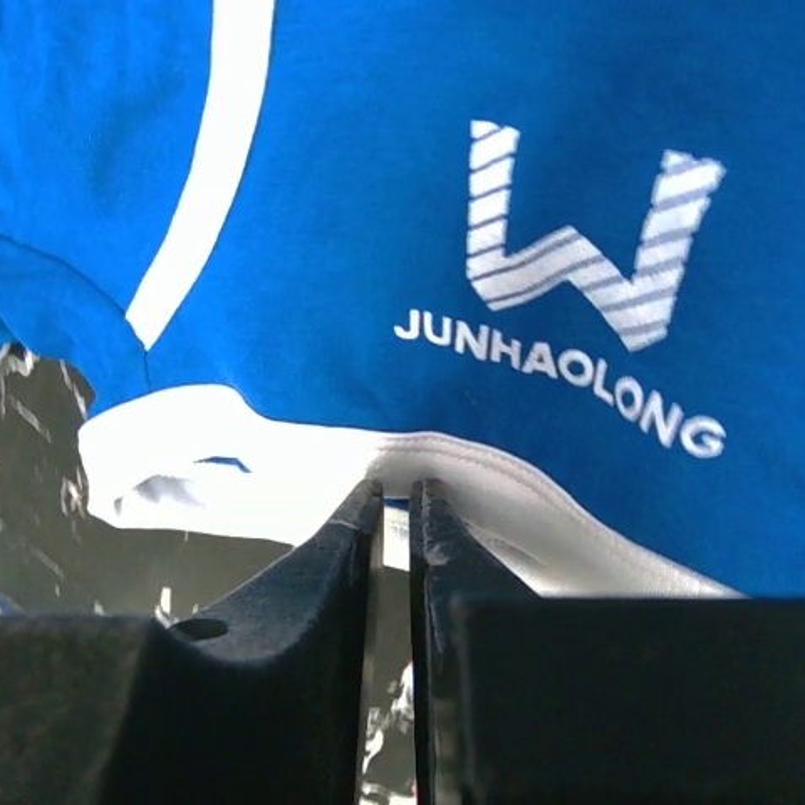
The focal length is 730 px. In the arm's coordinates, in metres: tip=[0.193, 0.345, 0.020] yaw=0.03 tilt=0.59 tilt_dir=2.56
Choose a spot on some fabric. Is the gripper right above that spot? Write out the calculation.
Fabric: pixel (669, 267)
Spot straight below the gripper: (394, 495)
Error right in the picture: about 0.047 m
Error up in the picture: about 0.058 m
Picture right, in the arm's axes = (cos(yaw), sin(yaw)) = (cos(0.03), sin(0.03)) = (1.000, 0.030)
Picture up, in the arm's axes = (-sin(yaw), cos(yaw)) = (-0.030, 1.000)
Move = error right * picture right + error up * picture up = 0.047 * (1.000, 0.030) + 0.058 * (-0.030, 1.000) = (0.045, 0.059) m
Target = tip + move = (0.193, 0.345) + (0.045, 0.059) = (0.238, 0.404) m
Distance to move = sqrt(0.045^2 + 0.059^2) = 0.074 m
Lined up (within 0.02 m)? 0.074 >= 0.02, so no
